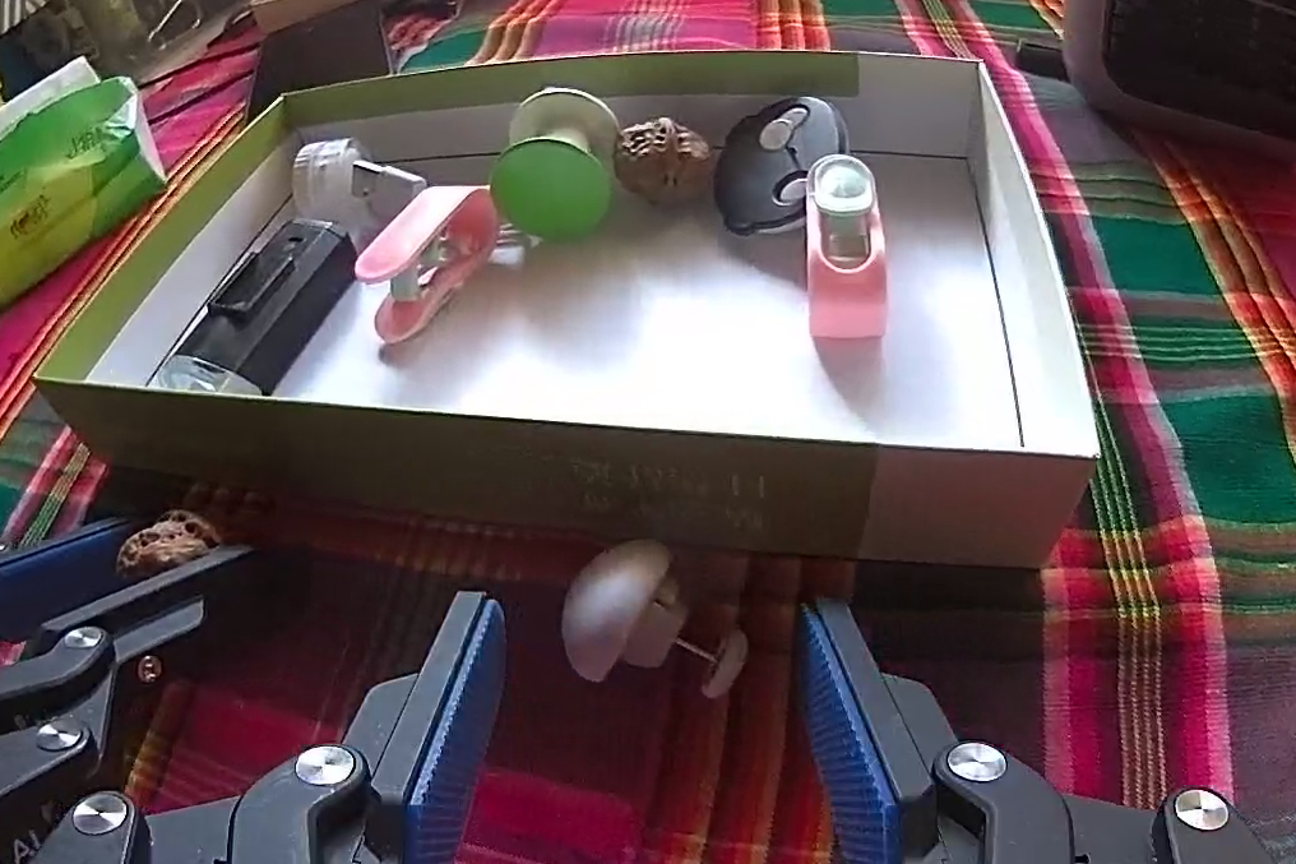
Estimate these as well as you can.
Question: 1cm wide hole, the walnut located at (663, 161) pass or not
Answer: Nope.

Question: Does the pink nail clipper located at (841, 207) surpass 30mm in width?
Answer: Nope.

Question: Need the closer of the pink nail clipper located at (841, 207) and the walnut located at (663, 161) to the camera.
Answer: The pink nail clipper.

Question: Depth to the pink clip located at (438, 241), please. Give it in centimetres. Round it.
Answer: 19cm.

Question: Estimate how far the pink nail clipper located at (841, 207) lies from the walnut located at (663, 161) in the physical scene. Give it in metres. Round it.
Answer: 0.05m.

